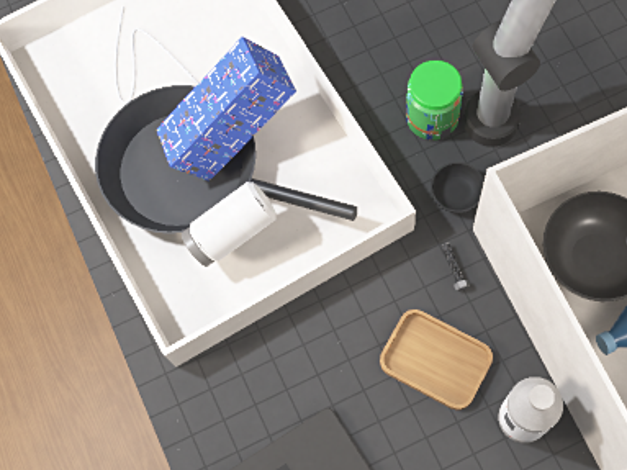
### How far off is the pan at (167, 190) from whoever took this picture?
About 1.44 meters.

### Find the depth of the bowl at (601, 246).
The bowl at (601, 246) sits about 1.36 meters away.

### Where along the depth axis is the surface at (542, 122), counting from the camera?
1.44 meters or so.

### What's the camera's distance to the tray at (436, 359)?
The depth is 1.32 meters.

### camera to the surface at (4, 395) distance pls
2.09 meters.

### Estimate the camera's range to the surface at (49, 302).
It's about 2.15 meters away.

